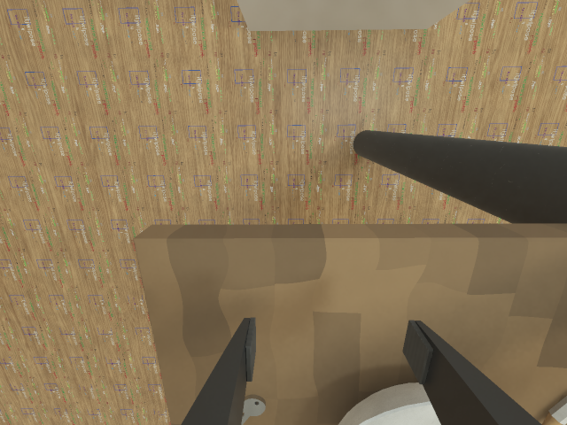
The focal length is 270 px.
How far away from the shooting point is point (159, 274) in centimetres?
18.5

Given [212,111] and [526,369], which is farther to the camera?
[212,111]

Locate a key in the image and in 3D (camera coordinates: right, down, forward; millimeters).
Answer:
(252, 406), at (-25, 161, 220)

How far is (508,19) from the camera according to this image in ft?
2.624

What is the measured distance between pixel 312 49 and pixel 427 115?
0.436 metres

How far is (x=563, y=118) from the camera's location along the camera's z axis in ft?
2.908

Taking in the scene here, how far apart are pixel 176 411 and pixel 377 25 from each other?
0.973 m

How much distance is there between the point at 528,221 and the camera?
0.856ft

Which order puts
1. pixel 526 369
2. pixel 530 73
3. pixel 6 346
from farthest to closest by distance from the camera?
pixel 6 346 > pixel 530 73 > pixel 526 369

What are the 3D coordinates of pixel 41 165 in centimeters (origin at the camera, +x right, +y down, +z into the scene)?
(-86.9, -17.0, 95.6)

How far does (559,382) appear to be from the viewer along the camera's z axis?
0.698 ft

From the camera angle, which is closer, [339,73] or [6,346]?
[339,73]

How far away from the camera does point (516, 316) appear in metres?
0.193

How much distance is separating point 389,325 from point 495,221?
1.085 meters

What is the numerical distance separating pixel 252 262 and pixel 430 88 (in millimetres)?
948

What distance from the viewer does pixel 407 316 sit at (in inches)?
7.64

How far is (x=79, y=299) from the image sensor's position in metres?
1.138

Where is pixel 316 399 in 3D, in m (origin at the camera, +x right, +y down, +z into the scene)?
(0.028, 0.156, 0.222)
